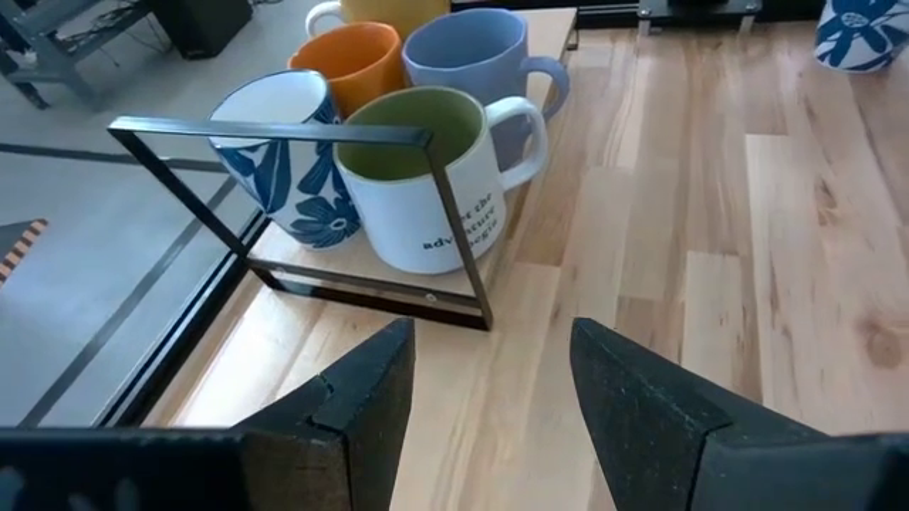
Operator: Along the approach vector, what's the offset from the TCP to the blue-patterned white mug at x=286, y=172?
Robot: The blue-patterned white mug at x=286, y=172: 181 mm.
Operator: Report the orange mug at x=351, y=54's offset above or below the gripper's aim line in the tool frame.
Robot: For the arm to point straight at the orange mug at x=351, y=54, its up/down shift in gripper coordinates is 85 mm up.
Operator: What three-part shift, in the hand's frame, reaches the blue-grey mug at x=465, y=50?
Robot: Looks like 6 mm left, 87 mm up and 291 mm forward.
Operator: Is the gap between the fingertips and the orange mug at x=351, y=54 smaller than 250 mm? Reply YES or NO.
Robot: NO
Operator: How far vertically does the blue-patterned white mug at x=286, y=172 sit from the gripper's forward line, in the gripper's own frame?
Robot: Target offset 11 mm up.
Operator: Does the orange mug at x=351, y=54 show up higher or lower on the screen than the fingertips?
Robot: The orange mug at x=351, y=54 is higher in the picture.
